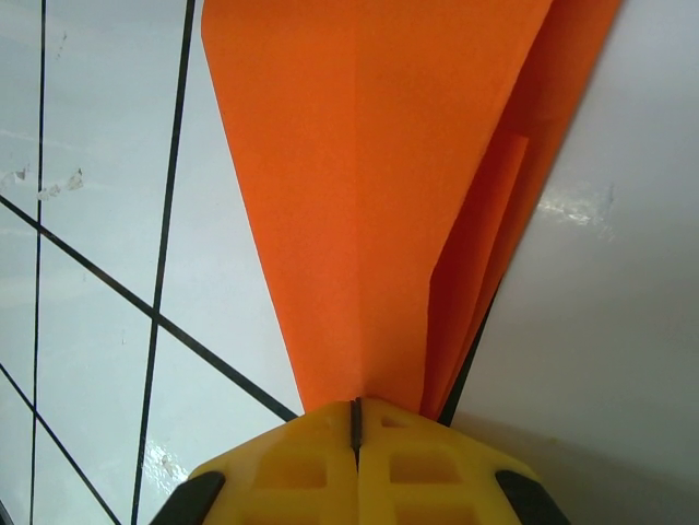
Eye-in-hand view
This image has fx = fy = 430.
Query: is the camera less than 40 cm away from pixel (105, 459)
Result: Yes.
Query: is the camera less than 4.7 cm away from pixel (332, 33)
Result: No.
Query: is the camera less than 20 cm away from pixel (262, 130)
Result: Yes.
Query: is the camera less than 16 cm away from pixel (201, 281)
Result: Yes.
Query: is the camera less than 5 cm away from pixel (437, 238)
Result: No.
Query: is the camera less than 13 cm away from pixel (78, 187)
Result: No.
